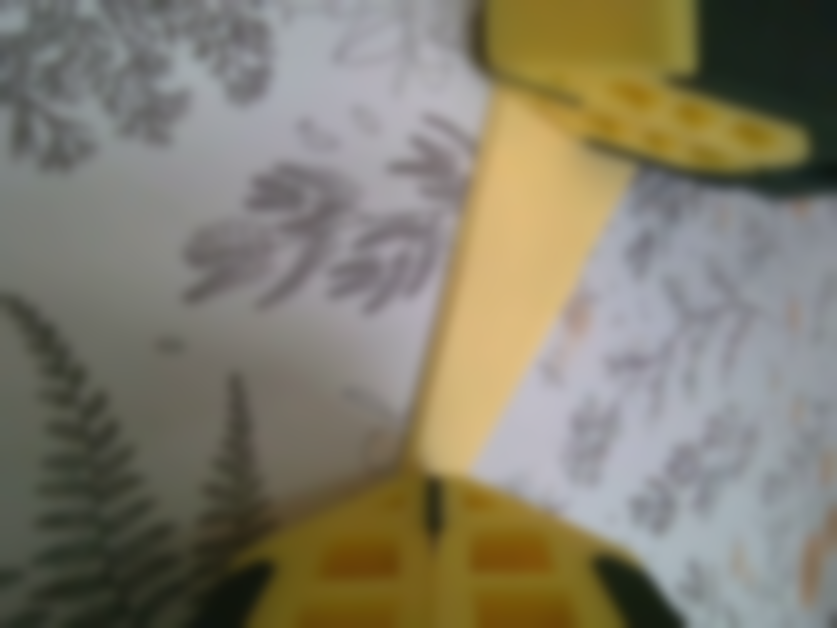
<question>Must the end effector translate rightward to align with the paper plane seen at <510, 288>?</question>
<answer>Yes.</answer>
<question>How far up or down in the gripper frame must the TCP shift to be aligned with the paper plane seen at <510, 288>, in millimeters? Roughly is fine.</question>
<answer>up by 28</answer>
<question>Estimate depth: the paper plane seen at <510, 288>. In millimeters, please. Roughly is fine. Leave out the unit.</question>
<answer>111</answer>
